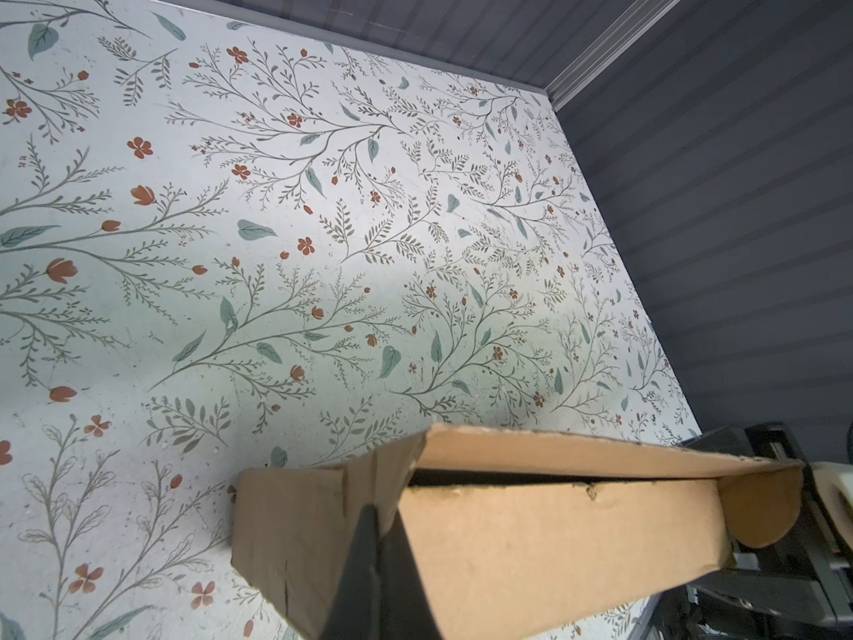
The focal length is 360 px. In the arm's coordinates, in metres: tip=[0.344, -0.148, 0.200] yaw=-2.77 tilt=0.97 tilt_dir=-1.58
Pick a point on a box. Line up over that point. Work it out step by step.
Box: pixel (553, 527)
Spot straight below the gripper: (337, 521)
Gap right in the image: about 0.085 m
Gap up in the image: about -0.005 m
Image right, in the arm's axes = (cos(yaw), sin(yaw)) = (cos(-2.77), sin(-2.77)) = (-0.932, -0.363)
Image up, in the arm's axes = (-sin(yaw), cos(yaw)) = (0.363, -0.932)
Move = gap right * image right + gap up * image up = 0.085 * (-0.932, -0.363) + (-0.005) * (0.363, -0.932) = (-0.081, -0.026) m
Target = tip + move = (0.344, -0.148) + (-0.081, -0.026) = (0.263, -0.174) m
Length of the move = sqrt((-0.081)^2 + (-0.026)^2) = 0.085 m
Lined up before the move (within 0.02 m)? 0.085 >= 0.02, so no
